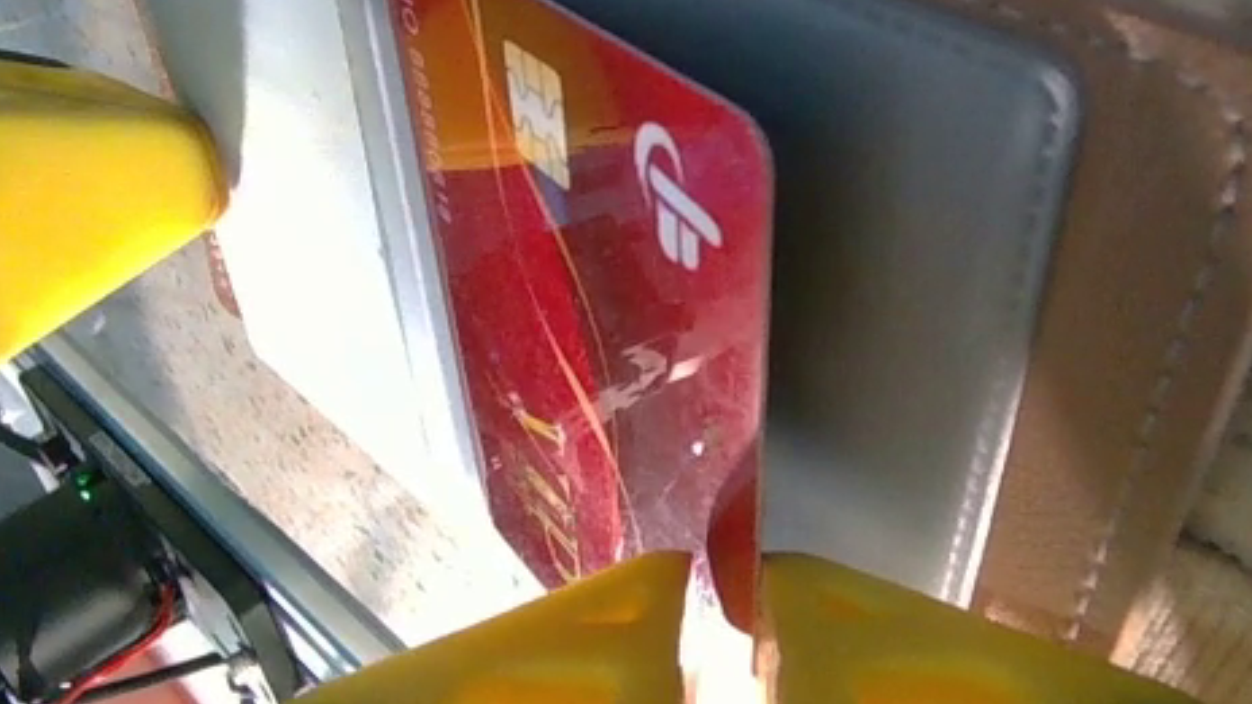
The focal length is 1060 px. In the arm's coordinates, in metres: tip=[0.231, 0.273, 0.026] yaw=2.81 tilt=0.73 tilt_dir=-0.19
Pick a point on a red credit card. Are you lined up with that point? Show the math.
Red credit card: pixel (594, 190)
Spot straight below the gripper: (747, 585)
Offset right in the picture ≈ -0.018 m
Offset up in the picture ≈ 0.033 m
Picture right, in the arm's axes = (cos(yaw), sin(yaw)) = (cos(2.81), sin(2.81)) = (-0.946, 0.326)
Picture up, in the arm's axes = (-sin(yaw), cos(yaw)) = (-0.326, -0.946)
Move = offset right * picture right + offset up * picture up = -0.018 * (-0.946, 0.326) + 0.033 * (-0.326, -0.946) = (0.006, -0.037) m
Goal = tip + move = (0.231, 0.273) + (0.006, -0.037) = (0.237, 0.236) m
Length of the move = sqrt(0.006^2 + (-0.037)^2) = 0.037 m
Lined up (within 0.02 m)? 0.037 >= 0.02, so no
